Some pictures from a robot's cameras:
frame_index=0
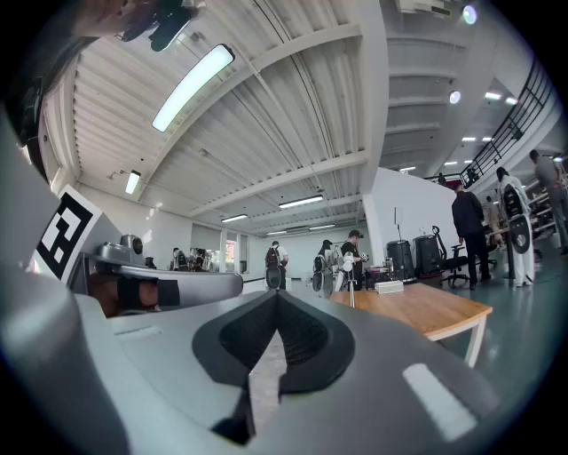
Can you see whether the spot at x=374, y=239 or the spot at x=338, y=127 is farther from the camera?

the spot at x=374, y=239

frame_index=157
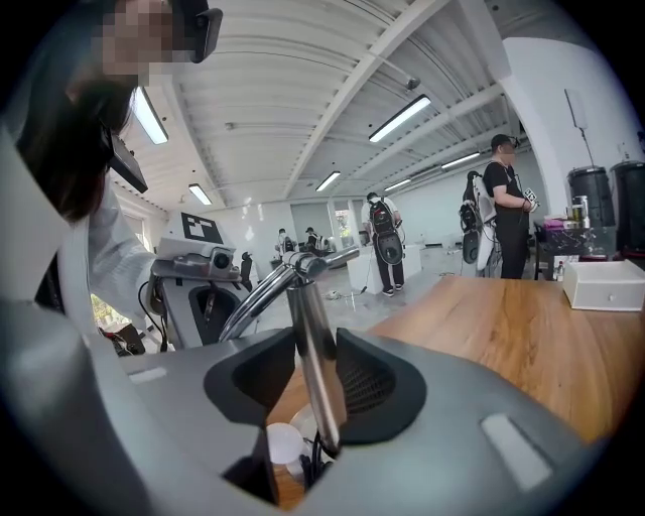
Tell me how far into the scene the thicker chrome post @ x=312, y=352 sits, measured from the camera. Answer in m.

around 0.10 meters

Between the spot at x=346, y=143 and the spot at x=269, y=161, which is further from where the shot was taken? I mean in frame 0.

the spot at x=269, y=161

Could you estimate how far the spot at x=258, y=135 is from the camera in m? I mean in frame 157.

around 2.06 meters

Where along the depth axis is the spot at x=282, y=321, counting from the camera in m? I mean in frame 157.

around 2.41 meters

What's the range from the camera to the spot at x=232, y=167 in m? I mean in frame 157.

around 2.75 meters

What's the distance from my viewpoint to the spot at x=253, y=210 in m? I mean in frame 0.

around 4.86 meters

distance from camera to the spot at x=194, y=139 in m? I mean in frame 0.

around 1.75 meters

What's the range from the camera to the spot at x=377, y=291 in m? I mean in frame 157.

around 2.52 meters

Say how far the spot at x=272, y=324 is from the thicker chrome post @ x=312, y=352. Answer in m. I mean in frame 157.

around 2.58 meters

